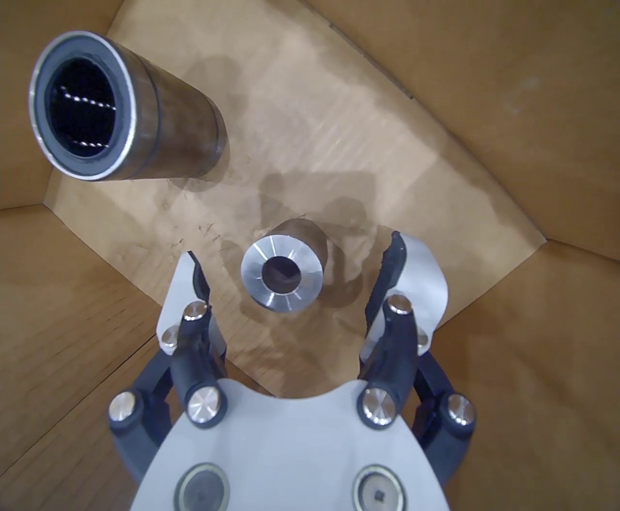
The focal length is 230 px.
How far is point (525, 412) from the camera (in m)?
0.08
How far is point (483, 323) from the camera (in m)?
0.13
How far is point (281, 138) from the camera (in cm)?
13.3
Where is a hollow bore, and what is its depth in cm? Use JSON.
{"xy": [125, 121], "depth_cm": 7.3}
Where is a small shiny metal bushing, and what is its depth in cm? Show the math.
Position in the image: (281, 280)
Opposite edges: (266, 235), (313, 301)
Span in the image = √((313 − 266)² + (301 − 235)²) = 81 px
Physical span ≈ 3.5 cm
Distance = focal length × physical span / span in the image = 230 × 3.5 / 81 = 9.9 cm
